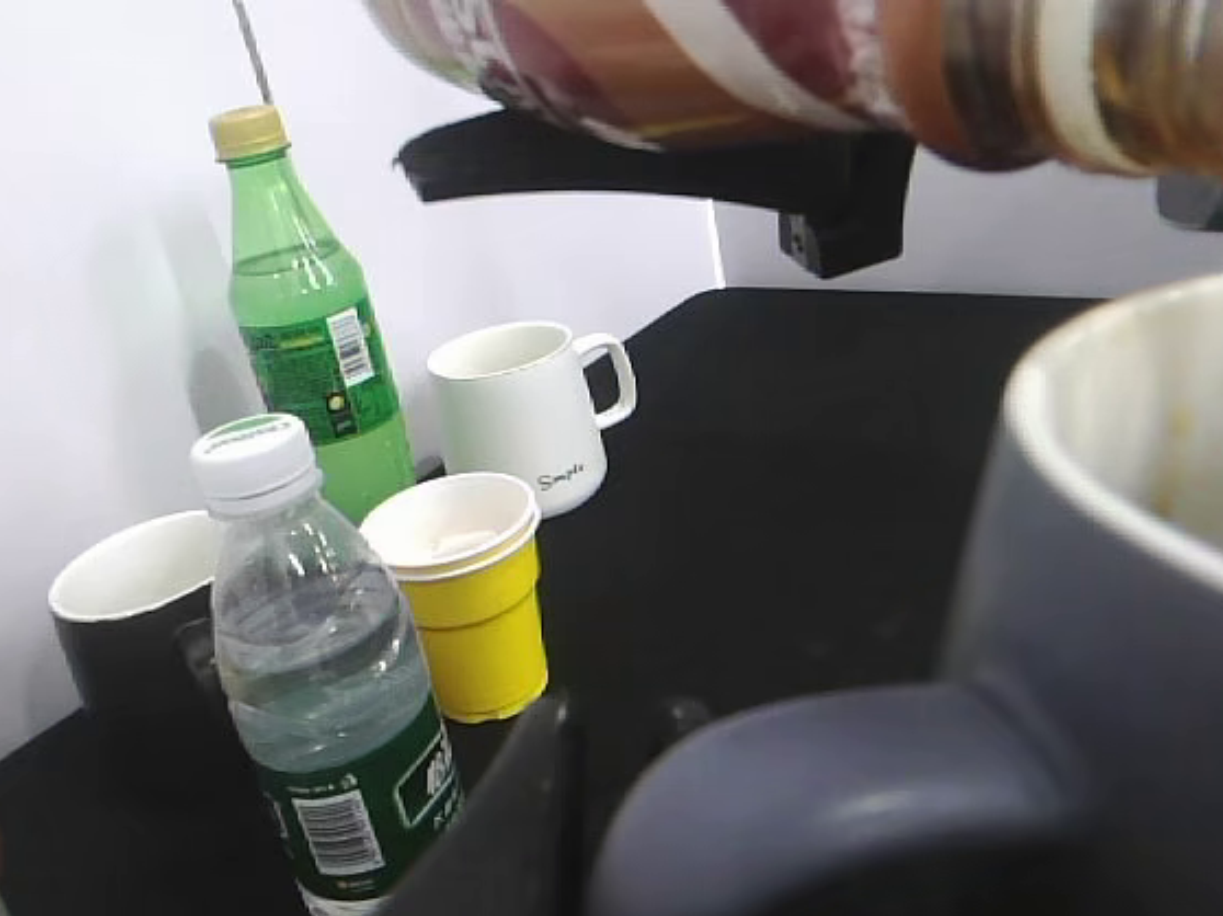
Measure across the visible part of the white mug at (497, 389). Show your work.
Physical size ~ 10.5 cm
Endpoints: (431, 361), (600, 435)
Size in the image = sqrt((600 - 431)**2 + (435 - 361)**2) = 184 px
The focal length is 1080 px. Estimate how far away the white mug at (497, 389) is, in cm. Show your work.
Distance = focal length * physical size / size in the image = 1080 * 10.5 / 184 = 61.6 cm
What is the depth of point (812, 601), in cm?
47.1
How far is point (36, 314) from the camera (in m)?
0.482
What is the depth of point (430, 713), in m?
0.337
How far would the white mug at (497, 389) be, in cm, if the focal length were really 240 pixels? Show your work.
Distance = focal length * physical size / size in the image = 240 * 10.5 / 184 = 13.7 cm
